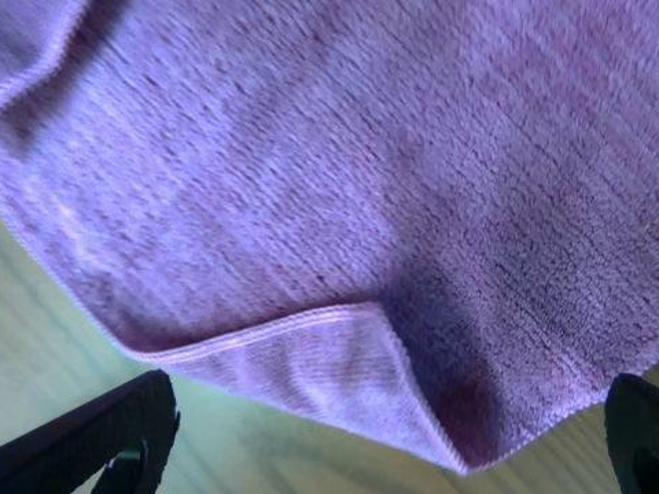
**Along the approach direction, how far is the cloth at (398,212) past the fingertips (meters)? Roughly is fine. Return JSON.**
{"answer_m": 0.07}

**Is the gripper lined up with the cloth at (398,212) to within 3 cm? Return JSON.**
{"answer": true}

